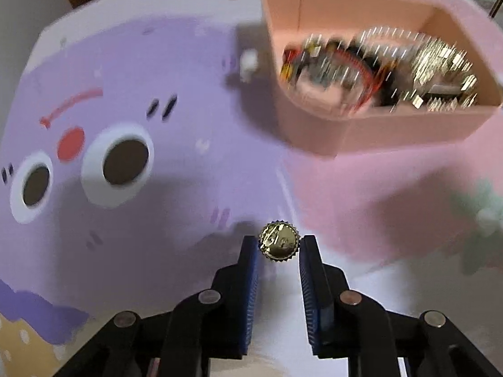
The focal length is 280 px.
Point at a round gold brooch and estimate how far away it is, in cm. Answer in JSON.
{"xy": [278, 241], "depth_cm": 12.6}
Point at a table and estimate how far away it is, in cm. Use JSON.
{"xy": [140, 275], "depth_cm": 15.5}
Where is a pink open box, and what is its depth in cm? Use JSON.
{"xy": [383, 132], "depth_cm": 15.8}
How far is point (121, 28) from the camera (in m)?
0.248
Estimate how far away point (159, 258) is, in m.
0.159
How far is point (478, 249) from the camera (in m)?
0.156
